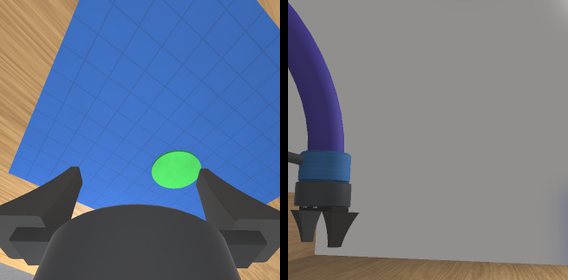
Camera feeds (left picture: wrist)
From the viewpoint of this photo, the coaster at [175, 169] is 30 centimeters away.
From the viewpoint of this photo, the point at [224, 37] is 20 centimeters away.
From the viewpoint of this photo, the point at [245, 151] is 28 centimeters away.
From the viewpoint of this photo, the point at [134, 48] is 20 centimeters away.
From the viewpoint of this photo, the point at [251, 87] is 23 centimeters away.
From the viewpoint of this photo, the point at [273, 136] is 27 centimeters away.
